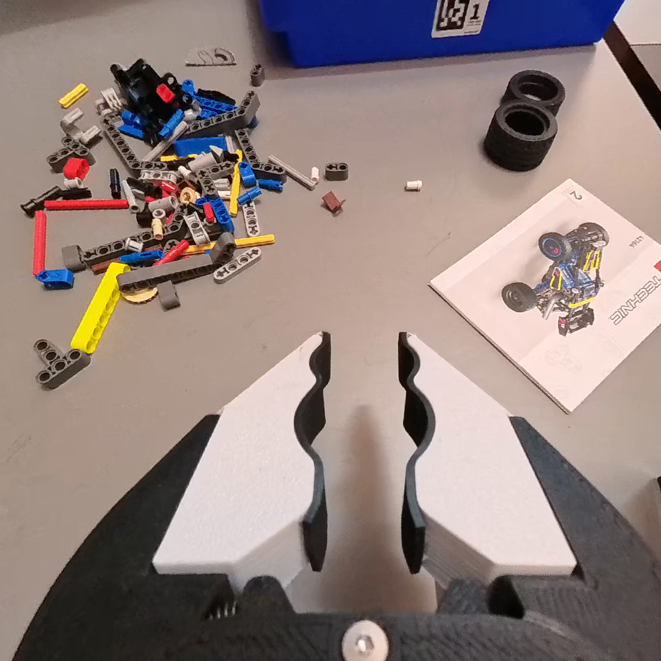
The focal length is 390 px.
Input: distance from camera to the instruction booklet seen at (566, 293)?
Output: About 224 millimeters.
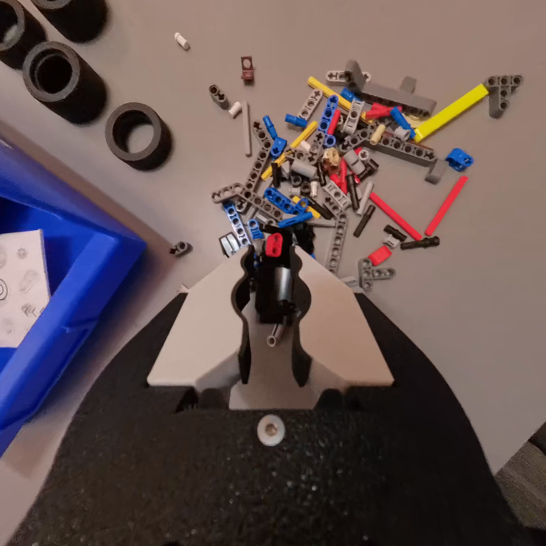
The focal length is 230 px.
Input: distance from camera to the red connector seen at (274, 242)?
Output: About 152 millimeters.
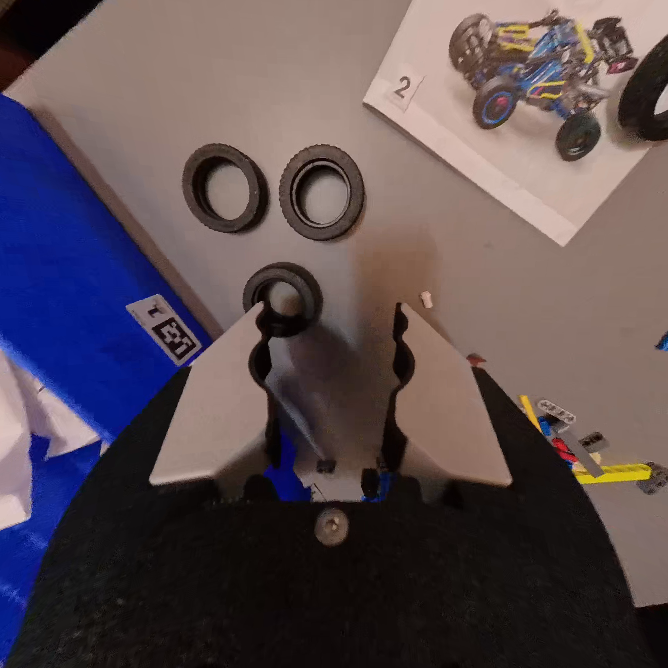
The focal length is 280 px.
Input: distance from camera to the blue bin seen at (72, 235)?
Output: About 132 millimeters.
